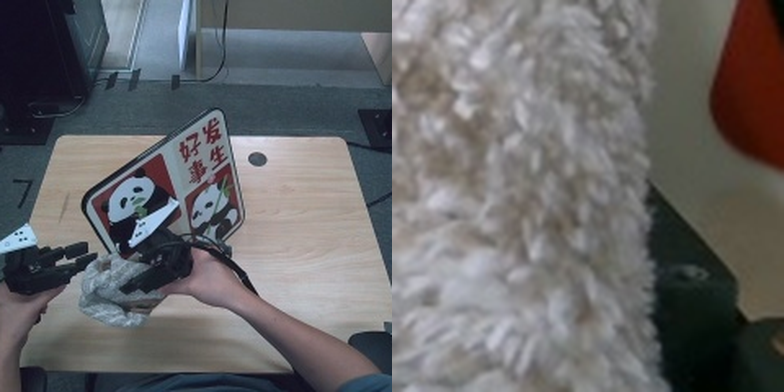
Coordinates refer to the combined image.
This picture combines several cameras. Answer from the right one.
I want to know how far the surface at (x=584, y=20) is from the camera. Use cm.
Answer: 8.0
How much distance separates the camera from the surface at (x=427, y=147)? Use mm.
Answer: 69
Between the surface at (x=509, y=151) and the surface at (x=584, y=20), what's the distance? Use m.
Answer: 0.017
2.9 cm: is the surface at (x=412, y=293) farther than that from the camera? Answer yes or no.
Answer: Yes.
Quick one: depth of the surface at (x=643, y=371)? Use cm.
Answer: 7.2
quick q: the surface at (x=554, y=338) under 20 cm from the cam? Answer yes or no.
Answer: Yes.
